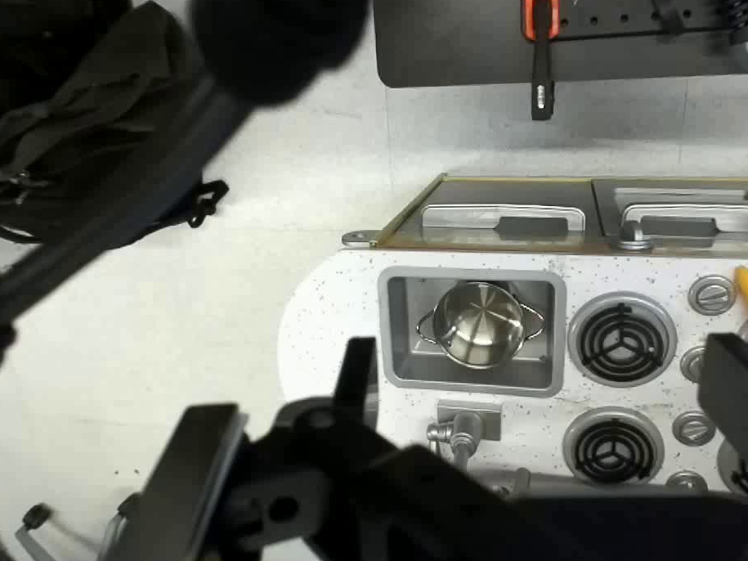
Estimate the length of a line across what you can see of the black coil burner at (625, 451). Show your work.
True size ≈ 10.7 cm
Endpoints: (575, 451), (655, 451)
Apparent size = 655 − 575 = 80 px
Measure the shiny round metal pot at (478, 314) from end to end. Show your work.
True size ≈ 13.2 cm
Endpoints: (442, 297), (516, 351)
Apparent size = √((516 − 442)² + (351 − 297)²) = 92 px
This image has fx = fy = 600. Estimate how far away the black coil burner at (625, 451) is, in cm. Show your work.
Depth = focal length × true size ÷ apparent size = 600 × 10.7 ÷ 80 = 80.2 cm
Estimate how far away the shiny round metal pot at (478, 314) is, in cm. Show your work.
Depth = focal length × true size ÷ apparent size = 600 × 13.2 ÷ 92 = 86.1 cm
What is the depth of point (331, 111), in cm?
138.4
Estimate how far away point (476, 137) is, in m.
1.336
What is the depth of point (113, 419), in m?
1.847
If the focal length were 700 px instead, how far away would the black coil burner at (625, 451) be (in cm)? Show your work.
Depth = focal length × true size ÷ apparent size = 700 × 10.7 ÷ 80 = 93.6 cm
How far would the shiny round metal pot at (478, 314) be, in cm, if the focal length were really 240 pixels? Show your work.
Depth = focal length × true size ÷ apparent size = 240 × 13.2 ÷ 92 = 34.4 cm
